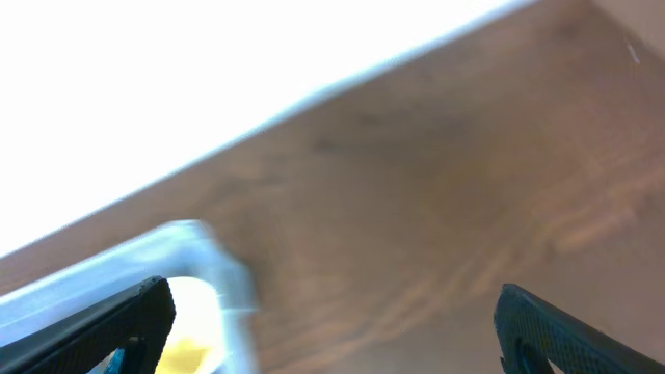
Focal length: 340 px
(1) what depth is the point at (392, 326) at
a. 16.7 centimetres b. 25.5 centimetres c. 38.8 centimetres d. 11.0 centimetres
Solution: c
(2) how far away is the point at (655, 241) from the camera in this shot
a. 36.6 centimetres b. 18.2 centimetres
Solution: a
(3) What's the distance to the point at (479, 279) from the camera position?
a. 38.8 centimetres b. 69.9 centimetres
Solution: a
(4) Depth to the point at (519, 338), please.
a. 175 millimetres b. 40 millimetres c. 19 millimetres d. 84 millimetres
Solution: d
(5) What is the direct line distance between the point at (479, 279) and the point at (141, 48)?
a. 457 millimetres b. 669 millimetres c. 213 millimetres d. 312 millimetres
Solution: a
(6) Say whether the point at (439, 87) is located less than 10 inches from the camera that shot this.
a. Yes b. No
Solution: b
